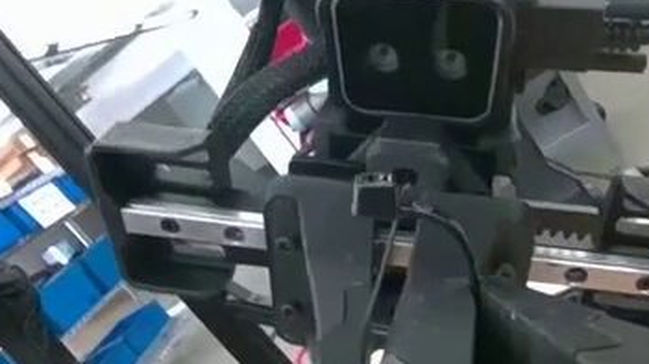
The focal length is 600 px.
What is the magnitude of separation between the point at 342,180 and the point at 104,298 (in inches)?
169.26

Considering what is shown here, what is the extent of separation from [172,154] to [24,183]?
4429 mm

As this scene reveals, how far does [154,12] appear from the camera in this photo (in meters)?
5.136

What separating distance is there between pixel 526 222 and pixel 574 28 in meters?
0.053

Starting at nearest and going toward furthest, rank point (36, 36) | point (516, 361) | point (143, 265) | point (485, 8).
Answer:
point (516, 361)
point (485, 8)
point (143, 265)
point (36, 36)

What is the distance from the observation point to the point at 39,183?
4.110m

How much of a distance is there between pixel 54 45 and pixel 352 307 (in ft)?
16.550

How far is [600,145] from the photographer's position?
8.100 feet

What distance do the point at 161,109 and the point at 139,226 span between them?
522.7 cm

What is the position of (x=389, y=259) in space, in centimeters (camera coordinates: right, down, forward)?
(1.8, 2.1, 15.9)

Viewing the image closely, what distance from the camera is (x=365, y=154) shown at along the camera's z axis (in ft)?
0.553

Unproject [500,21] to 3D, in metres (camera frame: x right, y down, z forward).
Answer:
(0.041, -0.038, 0.137)

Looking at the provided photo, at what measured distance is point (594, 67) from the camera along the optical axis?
0.156 meters

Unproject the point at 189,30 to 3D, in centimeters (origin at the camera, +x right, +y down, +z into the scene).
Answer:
(-108.9, -125.2, 521.0)

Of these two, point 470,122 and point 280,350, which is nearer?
point 470,122

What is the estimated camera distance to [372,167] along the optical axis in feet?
0.536

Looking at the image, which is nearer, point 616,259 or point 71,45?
point 616,259

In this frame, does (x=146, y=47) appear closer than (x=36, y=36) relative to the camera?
No

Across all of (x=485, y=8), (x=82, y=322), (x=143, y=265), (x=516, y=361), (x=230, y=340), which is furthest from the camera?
(x=82, y=322)

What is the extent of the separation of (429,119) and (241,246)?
68mm

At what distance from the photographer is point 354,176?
167 mm

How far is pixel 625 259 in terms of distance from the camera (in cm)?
15.8

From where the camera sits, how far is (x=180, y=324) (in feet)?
14.762
